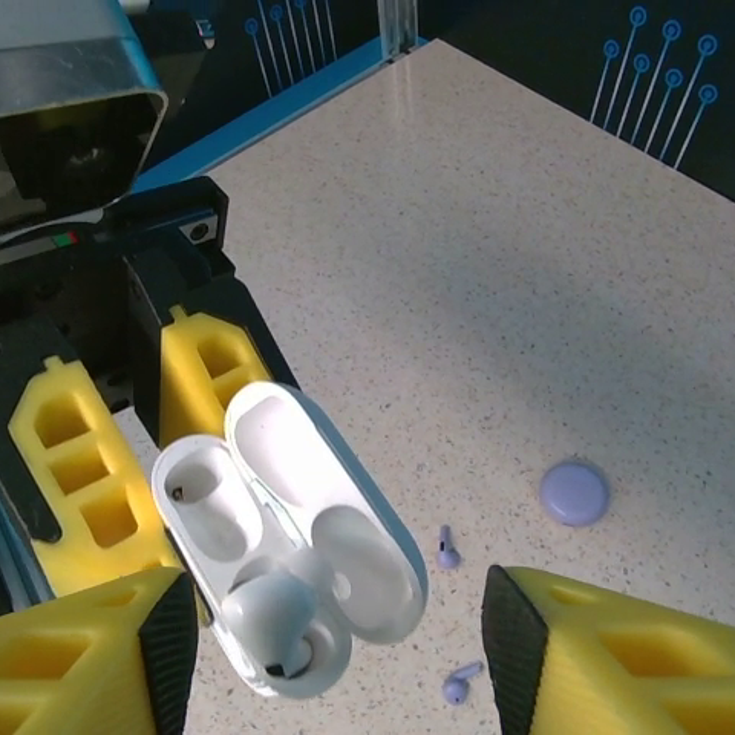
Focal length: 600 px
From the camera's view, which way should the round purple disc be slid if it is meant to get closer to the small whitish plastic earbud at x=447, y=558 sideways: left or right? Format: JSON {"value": "left"}
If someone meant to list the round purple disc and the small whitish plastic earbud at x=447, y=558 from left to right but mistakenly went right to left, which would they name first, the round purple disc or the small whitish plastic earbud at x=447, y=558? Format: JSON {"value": "the round purple disc"}
